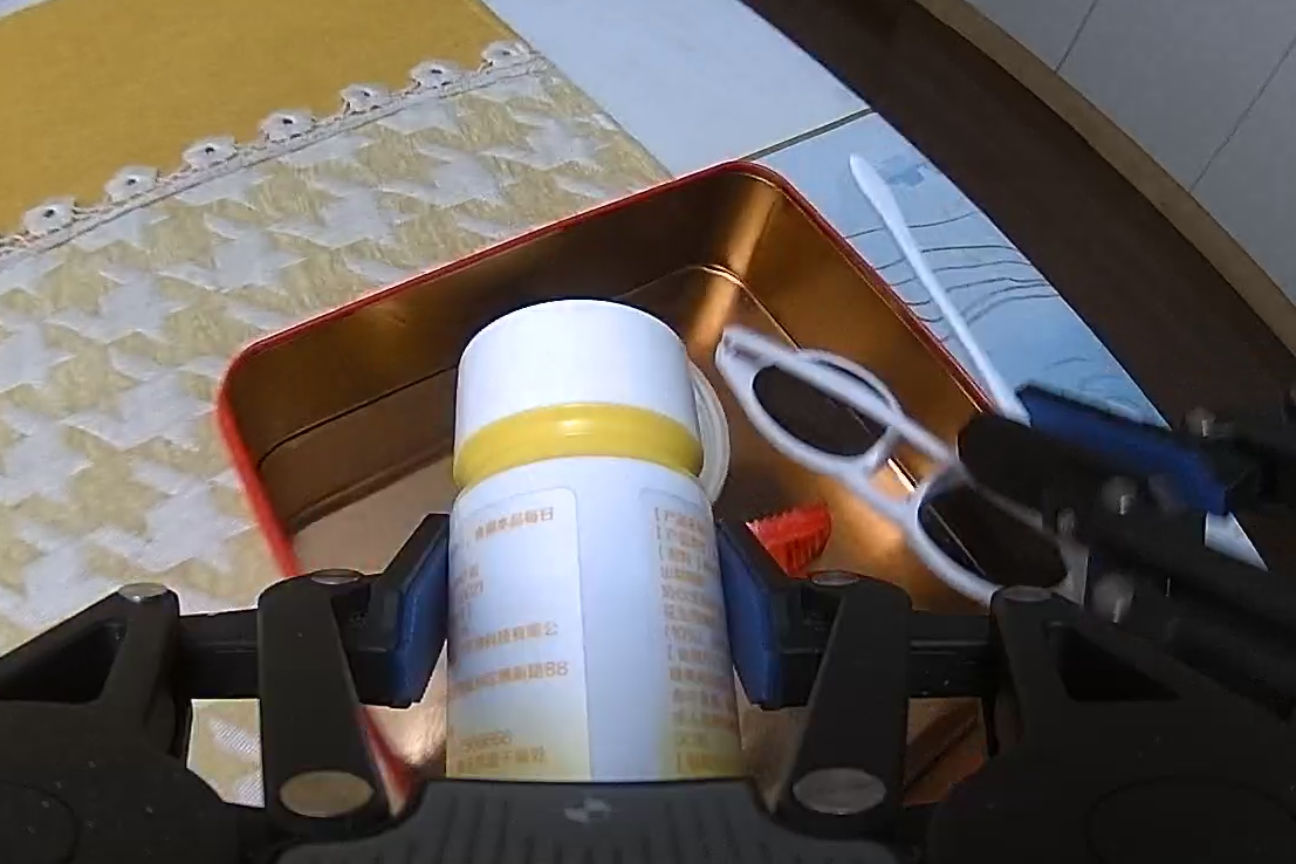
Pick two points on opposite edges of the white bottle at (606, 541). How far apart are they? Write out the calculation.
Actual span ≈ 3.9 cm
Opposite edges: (448, 541), (715, 541)
Apparent span = 715 − 448 = 267 px
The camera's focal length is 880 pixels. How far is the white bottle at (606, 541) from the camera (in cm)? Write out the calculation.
Distance = focal length × actual span ÷ apparent span = 880 × 3.9 ÷ 267 = 12.9 cm
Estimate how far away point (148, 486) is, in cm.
24.5
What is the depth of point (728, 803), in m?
0.060
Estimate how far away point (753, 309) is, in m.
0.309
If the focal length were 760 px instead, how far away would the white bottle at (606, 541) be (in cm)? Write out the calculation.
Distance = focal length × actual span ÷ apparent span = 760 × 3.9 ÷ 267 = 11.1 cm
